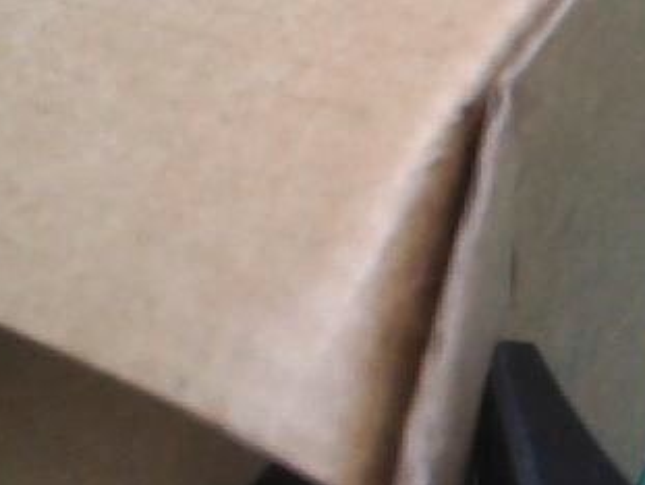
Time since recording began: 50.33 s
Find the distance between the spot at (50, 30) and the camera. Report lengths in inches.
3.9
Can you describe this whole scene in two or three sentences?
This is a blurry close-up of brown cardboard, with a broad flat panel filling the upper left. A dark gap runs down between that panel and another cardboard edge on the right. A black object pokes up from the bottom right, and the lower left is in shadow.
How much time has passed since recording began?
50.33 seconds
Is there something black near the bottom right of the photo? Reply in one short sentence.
Yes, a black object is visible near the bottom right.
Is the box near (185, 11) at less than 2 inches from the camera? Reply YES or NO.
NO.
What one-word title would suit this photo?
Cardboard
